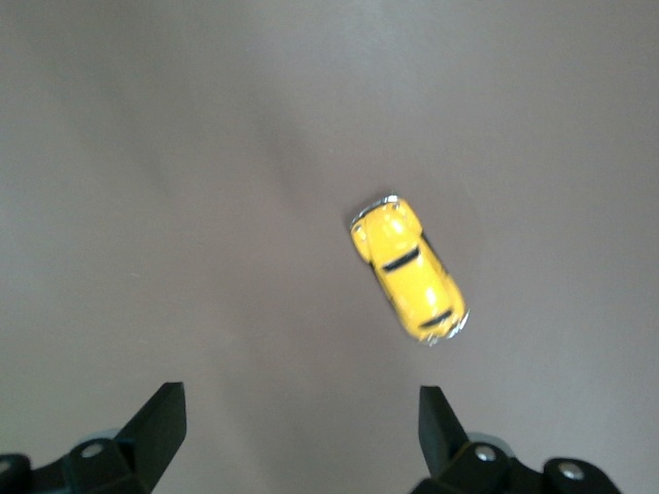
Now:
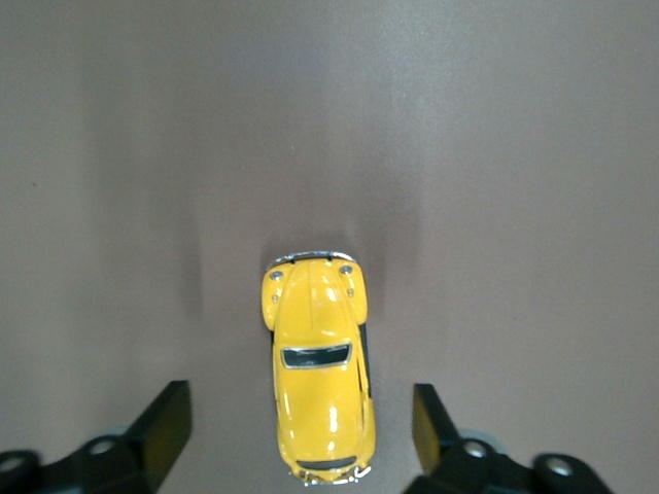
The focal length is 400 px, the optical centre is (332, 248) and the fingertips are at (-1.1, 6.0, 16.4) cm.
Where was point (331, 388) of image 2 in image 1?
[418, 275]
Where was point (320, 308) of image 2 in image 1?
[391, 234]
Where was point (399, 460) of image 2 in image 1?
[483, 309]
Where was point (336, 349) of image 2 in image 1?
[411, 253]
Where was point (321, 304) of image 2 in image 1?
[391, 231]
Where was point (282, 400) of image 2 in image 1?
[394, 297]
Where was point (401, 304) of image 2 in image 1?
[439, 210]
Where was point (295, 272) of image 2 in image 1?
[367, 221]
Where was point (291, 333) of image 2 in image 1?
[382, 255]
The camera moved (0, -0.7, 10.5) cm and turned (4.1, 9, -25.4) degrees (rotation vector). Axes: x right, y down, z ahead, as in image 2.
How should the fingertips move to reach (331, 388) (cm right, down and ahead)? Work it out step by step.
Match in image 1: (418, 275)
Lens distortion: small
Without the rotation = (418, 275) rotated by (-4.1, -9, 25.4) degrees = (331, 323)
Parallax in y = 323 − 388 = -65 px
Pixels from centre = 323 − 248 = 75 px
Depth = (focal length × move down − pixels from centre × move ahead) ÷ parallax = (400 × (-0.7) − 75 × 10.5) ÷ (-65) = (-280 − 787.5) ÷ (-65) = -1067.5 ÷ (-65) = 16.4 cm
Right of the camera = (x − centre x) × depth ÷ focal length = (331 − 332) × 16.4 ÷ 400 = 0.0 cm
Down from the camera = (y − centre y) × depth ÷ focal length = (388 − 248) × 16.4 ÷ 400 = 5.7 cm
Offset = (right, down, depth) − fingertips = (0.0, 5.7, 16.4) − (-1.1, 6.0, 16.4) = (1.1, -0.3, 0.0) cm
Between the fingers? yes
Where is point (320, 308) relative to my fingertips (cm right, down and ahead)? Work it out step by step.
Match in image 1: (391, 234)
Lens distortion: small
Without the rotation = (391, 234) rotated by (-4.1, -9, 25.4) degrees = (324, 275)
Parallax in y = 275 − 308 = -33 px
Pixels from centre = 275 − 248 = 27 px
Depth = (focal length × move down − pixels from centre × move ahead) ÷ parallax = (400 × (-0.7) − 27 × 10.5) ÷ (-33) = (-280 − 283.5) ÷ (-33) = -563.5 ÷ (-33) = 17.1 cm
Right of the camera = (x − centre x) × depth ÷ focal length = (320 − 332) × 17.1 ÷ 400 = -0.5 cm
Down from the camera = (y − centre y) × depth ÷ focal length = (308 − 248) × 17.1 ÷ 400 = 2.6 cm
Offset = (right, down, depth) − fingertips = (-0.5, 2.6, 17.1) − (-1.1, 6.0, 16.4) = (0.6, -3.4, 0.7) cm
Between the fingers? no
